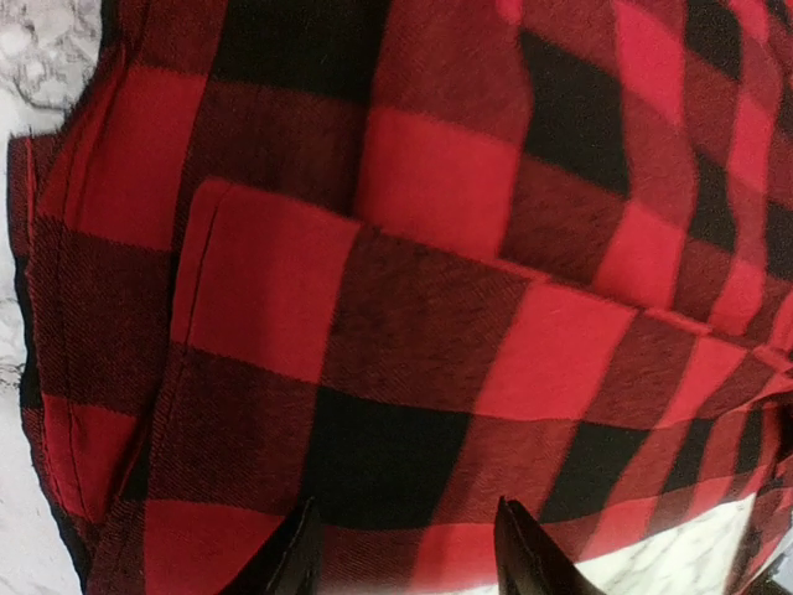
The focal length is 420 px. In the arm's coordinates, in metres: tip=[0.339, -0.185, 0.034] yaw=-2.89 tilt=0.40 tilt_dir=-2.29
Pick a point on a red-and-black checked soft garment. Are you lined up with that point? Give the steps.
Red-and-black checked soft garment: pixel (403, 263)
Spot straight below the gripper: (393, 494)
Offset right in the picture ≈ 0.004 m
Offset up in the picture ≈ 0.061 m
Picture right, in the arm's axes = (cos(yaw), sin(yaw)) = (cos(-2.89), sin(-2.89)) = (-0.969, -0.249)
Picture up, in the arm's axes = (-sin(yaw), cos(yaw)) = (0.249, -0.969)
Move = offset right × picture right + offset up × picture up = 0.004 × (-0.969, -0.249) + 0.061 × (0.249, -0.969) = (0.011, -0.060) m
New position = tip + move = (0.339, -0.185) + (0.011, -0.060) = (0.350, -0.245) m
Distance to move = √(0.011² + (-0.060)²) = 0.061 m
Lined up (within 0.02 m)? 0.061 ≥ 0.02, so no
